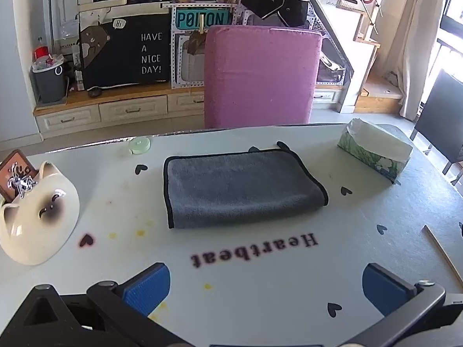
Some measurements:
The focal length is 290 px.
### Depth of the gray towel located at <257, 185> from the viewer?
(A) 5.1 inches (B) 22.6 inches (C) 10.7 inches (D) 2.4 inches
(B) 22.6 inches

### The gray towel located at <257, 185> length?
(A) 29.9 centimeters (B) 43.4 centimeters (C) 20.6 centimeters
(A) 29.9 centimeters

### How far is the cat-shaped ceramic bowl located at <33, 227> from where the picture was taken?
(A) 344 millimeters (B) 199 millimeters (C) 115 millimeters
(A) 344 millimeters

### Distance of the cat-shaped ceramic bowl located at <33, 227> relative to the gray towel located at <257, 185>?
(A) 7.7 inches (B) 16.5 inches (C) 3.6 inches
(B) 16.5 inches

